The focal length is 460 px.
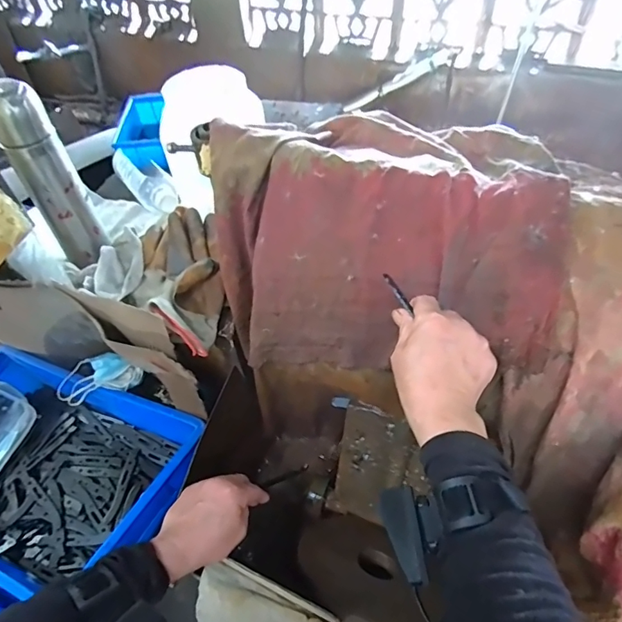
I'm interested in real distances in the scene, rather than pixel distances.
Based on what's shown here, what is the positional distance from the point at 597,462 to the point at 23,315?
1954 millimetres

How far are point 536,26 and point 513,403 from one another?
200.4 cm

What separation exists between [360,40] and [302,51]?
0.29m

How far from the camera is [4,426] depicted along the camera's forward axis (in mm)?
732

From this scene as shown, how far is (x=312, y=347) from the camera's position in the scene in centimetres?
51.9

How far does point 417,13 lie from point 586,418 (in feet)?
7.07

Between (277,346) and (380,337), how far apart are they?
0.413 ft

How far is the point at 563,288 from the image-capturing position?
42.1cm

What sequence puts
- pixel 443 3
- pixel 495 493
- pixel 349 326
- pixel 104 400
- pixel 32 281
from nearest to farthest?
1. pixel 495 493
2. pixel 349 326
3. pixel 32 281
4. pixel 104 400
5. pixel 443 3

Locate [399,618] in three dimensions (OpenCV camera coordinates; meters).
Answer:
(0.093, 0.324, 0.441)

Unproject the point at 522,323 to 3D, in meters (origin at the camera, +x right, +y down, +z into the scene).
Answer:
(0.198, 0.015, 0.435)

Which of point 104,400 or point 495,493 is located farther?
point 104,400

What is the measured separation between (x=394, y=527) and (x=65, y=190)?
0.57 metres

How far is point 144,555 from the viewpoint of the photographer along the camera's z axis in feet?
1.30

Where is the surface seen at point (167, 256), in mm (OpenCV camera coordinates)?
(-194, -69, 637)

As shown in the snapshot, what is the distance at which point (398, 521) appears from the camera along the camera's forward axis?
0.33m

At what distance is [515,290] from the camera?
0.44m

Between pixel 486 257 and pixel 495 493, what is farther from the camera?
pixel 486 257

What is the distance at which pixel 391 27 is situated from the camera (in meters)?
2.19

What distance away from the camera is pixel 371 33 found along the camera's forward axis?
2.23 m

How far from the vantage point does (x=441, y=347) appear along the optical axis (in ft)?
1.22

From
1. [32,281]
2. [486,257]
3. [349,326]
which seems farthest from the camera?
[32,281]

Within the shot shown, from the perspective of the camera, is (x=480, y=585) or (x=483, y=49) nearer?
(x=480, y=585)
